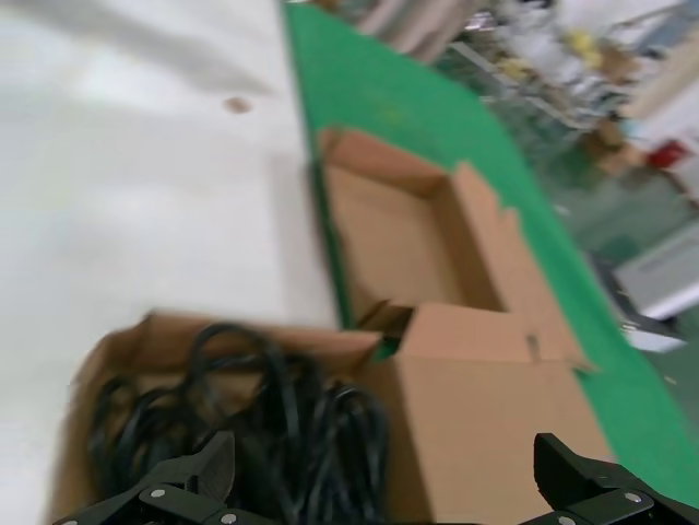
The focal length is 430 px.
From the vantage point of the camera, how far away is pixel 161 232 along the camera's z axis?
35.5cm

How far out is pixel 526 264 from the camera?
26.88 inches

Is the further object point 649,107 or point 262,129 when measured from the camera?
point 649,107

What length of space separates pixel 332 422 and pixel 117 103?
362 millimetres

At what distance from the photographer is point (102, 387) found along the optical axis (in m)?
0.231

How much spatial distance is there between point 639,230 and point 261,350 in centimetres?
488.5

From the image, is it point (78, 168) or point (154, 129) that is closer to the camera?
point (78, 168)

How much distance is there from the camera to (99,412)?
0.736 ft

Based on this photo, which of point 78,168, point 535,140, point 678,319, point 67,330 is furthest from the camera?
point 535,140

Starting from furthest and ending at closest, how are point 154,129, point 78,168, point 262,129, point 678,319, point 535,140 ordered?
point 535,140 > point 678,319 > point 262,129 > point 154,129 > point 78,168

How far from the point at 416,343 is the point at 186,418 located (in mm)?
188

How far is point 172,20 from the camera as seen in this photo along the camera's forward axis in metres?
0.545

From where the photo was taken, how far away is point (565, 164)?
423.1 centimetres

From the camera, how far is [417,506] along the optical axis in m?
0.293

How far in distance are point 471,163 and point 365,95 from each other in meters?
0.240

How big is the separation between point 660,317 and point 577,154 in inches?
115.71

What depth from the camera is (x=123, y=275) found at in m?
0.316

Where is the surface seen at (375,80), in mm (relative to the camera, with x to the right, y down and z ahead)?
(43, -339, 783)

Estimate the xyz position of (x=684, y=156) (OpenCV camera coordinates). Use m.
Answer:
(4.393, -1.428, 5.589)

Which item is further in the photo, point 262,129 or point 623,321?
point 623,321

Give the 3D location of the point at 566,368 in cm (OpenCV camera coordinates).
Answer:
(22.8, 10.9, 45.1)

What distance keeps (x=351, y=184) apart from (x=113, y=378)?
36.8cm

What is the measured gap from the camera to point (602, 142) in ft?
16.246
